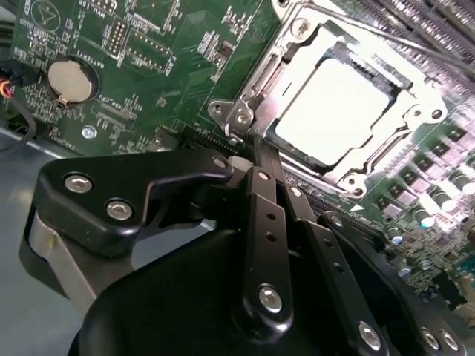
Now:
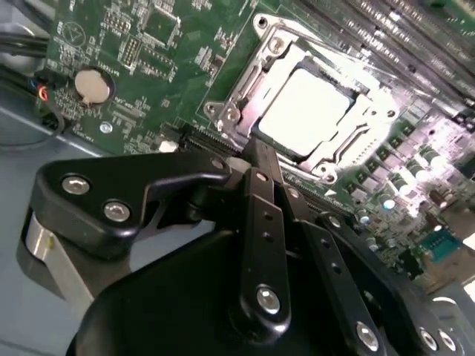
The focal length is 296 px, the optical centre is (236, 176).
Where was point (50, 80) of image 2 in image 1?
[15, 73]
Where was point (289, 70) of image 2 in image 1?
[316, 60]
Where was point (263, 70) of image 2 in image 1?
[283, 61]
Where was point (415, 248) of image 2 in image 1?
[453, 271]
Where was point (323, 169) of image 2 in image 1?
[351, 181]
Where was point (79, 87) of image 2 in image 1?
[53, 82]
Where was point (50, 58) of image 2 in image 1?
[18, 47]
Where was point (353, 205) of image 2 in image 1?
[383, 223]
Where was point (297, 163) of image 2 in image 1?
[321, 174]
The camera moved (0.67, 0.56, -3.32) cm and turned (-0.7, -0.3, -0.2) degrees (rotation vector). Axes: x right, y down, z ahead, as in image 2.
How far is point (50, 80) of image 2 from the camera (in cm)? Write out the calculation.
Match in image 1: (15, 73)
Lens distortion: small
With the camera's turn undone = (15, 73) rotated by (0.7, 0.3, 0.2) degrees = (17, 69)
Shift in x = 17 - 50 = -33 px
Pixels from centre = 17 - 236 = -219 px
Depth = (focal length × move right - pixels from centre × move ahead) / shift = (296 × 0.67 - (-219) × (-3.32)) / (-33) = (198.32 - 727.08) / (-33) = -528.76 / (-33) = 16.0 cm
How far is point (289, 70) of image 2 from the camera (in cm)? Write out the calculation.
Match in image 1: (316, 60)
Lens distortion: small
With the camera's turn undone = (316, 60) rotated by (0.7, 0.3, 0.2) degrees = (318, 56)
Shift in x = 318 - 289 = 29 px
Pixels from centre = 318 - 236 = 82 px
Depth = (focal length × move right - pixels from centre × move ahead) / shift = (296 × 0.67 - 82 × (-3.32)) / 29 = (198.32 - (-272.24)) / 29 = 470.56 / 29 = 16.2 cm
